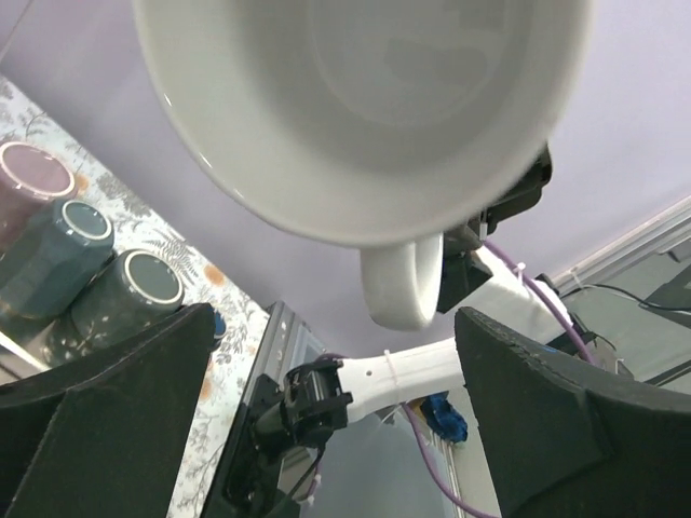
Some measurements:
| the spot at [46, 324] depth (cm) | 42.9 |
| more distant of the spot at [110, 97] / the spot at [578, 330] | spot at [110, 97] |
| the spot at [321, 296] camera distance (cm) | 79.6 |
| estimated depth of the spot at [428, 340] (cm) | 83.0 |
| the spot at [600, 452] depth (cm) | 6.6 |
